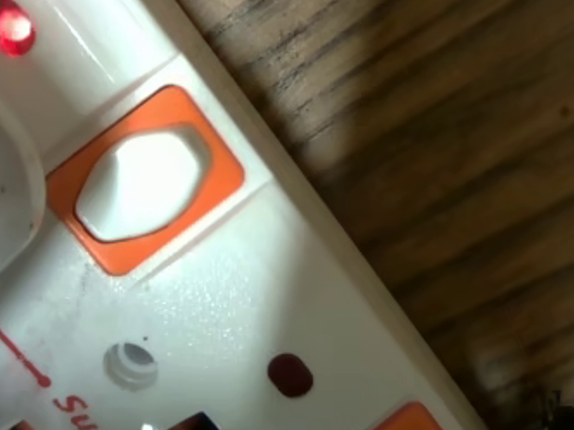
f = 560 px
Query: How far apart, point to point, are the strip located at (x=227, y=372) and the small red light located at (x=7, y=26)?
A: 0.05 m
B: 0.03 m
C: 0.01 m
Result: A
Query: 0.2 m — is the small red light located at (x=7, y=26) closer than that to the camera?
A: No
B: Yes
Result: B
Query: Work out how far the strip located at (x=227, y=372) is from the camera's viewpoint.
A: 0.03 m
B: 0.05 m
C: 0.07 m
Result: C
